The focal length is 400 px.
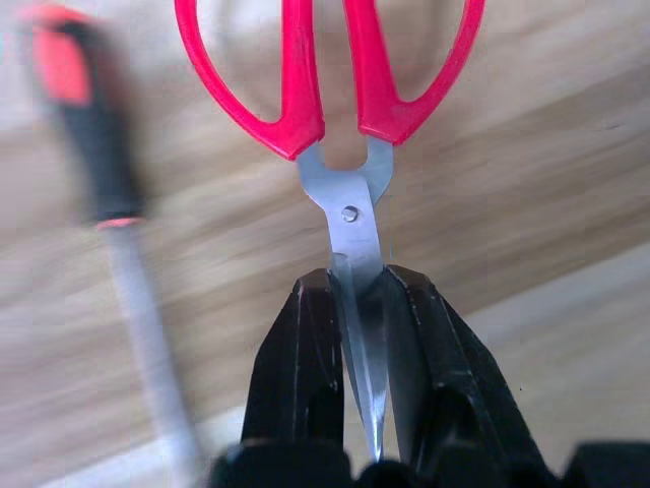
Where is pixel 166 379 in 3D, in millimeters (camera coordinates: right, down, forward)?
(-54, 45, 136)

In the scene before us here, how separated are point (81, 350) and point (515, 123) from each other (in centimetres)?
17.1

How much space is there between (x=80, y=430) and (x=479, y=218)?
0.155m

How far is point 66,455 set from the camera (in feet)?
0.450

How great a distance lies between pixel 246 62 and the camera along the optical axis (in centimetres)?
15.0

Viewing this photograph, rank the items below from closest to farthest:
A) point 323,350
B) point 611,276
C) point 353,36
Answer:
point 323,350 < point 353,36 < point 611,276

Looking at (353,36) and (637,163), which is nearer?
(353,36)

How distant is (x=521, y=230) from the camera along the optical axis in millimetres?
134

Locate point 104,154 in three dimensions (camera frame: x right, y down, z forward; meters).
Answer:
(-0.074, -0.031, 0.133)

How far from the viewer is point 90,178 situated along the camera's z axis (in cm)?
13.1

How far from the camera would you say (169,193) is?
0.479ft

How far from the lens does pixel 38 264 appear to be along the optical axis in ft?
0.479

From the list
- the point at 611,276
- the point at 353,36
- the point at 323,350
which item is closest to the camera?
the point at 323,350

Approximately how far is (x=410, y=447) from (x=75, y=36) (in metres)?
0.163

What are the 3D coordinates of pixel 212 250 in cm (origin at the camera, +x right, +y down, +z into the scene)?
(-3.9, 0.1, 14.1)

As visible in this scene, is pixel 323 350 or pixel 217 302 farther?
pixel 217 302

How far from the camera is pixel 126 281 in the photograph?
142 millimetres

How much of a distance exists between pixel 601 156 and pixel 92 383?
0.192 meters

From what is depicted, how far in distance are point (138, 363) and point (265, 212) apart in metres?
0.068

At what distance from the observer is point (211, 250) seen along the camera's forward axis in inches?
5.56

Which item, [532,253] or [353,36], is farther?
[532,253]

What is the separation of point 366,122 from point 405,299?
1.84 inches

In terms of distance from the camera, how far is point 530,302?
134 mm
